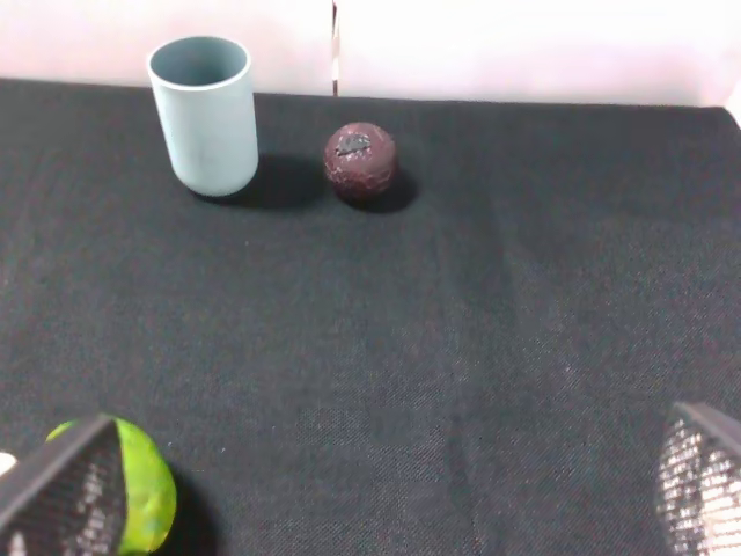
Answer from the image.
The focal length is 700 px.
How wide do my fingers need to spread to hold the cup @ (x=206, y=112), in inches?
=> 2.6
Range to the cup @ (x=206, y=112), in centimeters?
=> 49.4
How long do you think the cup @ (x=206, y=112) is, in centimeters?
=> 11.7
